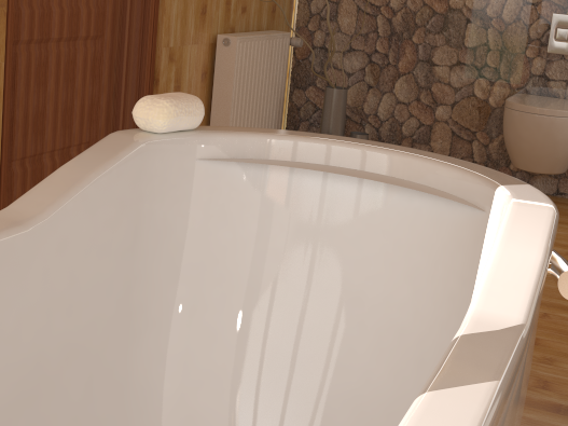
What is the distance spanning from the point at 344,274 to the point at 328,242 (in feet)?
0.25

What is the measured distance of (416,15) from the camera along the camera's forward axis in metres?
5.01

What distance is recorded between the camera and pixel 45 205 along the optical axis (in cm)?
162

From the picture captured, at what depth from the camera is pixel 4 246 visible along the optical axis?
1502 millimetres

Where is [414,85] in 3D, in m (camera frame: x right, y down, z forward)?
(0.70, -0.68, 5.09)

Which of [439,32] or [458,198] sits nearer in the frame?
[458,198]

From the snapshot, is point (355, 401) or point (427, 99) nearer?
point (355, 401)

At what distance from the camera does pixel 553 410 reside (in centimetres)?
248

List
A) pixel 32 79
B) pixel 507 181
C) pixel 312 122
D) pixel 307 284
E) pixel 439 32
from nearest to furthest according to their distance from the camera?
pixel 507 181, pixel 307 284, pixel 32 79, pixel 439 32, pixel 312 122

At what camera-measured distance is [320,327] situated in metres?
2.03

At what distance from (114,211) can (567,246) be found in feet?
8.90

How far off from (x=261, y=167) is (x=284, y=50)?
117 inches

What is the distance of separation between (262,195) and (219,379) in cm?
39

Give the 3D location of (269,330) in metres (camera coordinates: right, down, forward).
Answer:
(-0.03, 0.25, 2.04)

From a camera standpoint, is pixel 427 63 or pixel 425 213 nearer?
pixel 425 213

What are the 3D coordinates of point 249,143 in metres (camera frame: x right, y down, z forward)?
(-0.07, -0.15, 2.01)

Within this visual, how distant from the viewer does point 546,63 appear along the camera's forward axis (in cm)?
482

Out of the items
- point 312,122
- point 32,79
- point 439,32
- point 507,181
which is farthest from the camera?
point 312,122

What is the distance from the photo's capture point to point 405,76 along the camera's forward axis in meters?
5.10

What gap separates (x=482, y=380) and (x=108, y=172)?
2.85 ft

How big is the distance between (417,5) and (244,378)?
11.1ft

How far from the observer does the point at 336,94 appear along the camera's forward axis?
4.83 metres

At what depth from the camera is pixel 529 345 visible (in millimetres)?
1399
